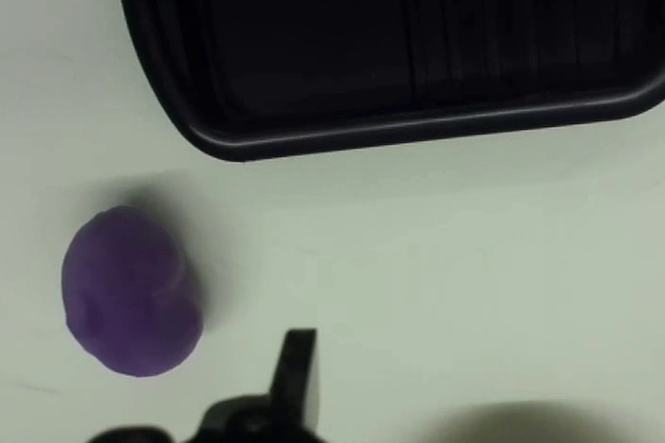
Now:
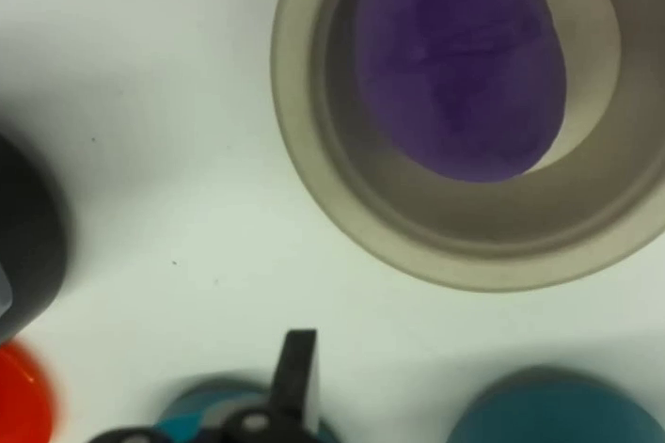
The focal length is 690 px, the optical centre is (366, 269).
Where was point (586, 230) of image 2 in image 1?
out of view
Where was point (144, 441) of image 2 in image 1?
on the gripper
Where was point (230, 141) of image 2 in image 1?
out of view
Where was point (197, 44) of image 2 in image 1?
out of view
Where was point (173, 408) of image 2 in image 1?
out of view
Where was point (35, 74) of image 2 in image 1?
out of view
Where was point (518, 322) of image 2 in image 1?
out of view
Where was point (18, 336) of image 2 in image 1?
out of view
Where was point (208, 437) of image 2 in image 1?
on the gripper
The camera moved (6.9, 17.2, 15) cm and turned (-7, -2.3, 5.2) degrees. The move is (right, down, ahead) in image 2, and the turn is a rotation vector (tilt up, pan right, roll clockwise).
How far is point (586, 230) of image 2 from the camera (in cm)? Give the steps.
Same point in image 1: out of view, so can't triangulate
Depth ≈ 24.5 cm
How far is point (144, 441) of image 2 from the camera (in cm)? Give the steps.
Same point in image 1: it moves with the camera, so can't triangulate
Depth ≈ 10.9 cm
